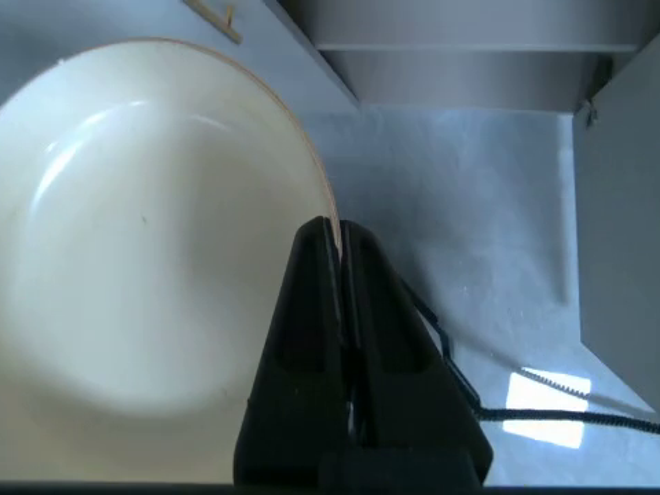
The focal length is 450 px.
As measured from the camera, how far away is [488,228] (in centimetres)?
98.0

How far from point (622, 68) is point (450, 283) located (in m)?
0.53

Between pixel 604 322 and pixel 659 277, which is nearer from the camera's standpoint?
pixel 659 277

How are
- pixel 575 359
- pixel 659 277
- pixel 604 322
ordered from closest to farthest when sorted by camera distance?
pixel 659 277
pixel 604 322
pixel 575 359

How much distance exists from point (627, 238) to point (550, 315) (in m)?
0.40

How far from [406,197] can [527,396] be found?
1.625 feet

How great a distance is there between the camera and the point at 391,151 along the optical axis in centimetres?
102.8

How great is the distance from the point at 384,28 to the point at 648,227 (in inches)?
15.88

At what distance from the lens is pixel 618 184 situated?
2.006 feet

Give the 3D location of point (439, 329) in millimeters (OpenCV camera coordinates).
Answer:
(234, 177, 995)

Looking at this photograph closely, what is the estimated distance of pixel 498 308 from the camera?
983 mm

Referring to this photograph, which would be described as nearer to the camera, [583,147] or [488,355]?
[583,147]

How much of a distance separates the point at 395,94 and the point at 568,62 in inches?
12.09

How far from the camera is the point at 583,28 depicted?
54.8 centimetres

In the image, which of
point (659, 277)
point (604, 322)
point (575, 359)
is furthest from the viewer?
point (575, 359)

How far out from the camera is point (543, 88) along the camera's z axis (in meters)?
0.84

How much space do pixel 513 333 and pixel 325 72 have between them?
2.183 feet

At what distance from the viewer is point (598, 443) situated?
0.93m

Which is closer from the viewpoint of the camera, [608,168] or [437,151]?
[608,168]

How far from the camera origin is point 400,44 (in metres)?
0.60

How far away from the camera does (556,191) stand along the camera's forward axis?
94.4 centimetres

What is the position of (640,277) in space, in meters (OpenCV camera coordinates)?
(0.369, 0.035, 0.560)

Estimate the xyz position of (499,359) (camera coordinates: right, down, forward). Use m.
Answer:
(0.361, 0.240, 0.989)
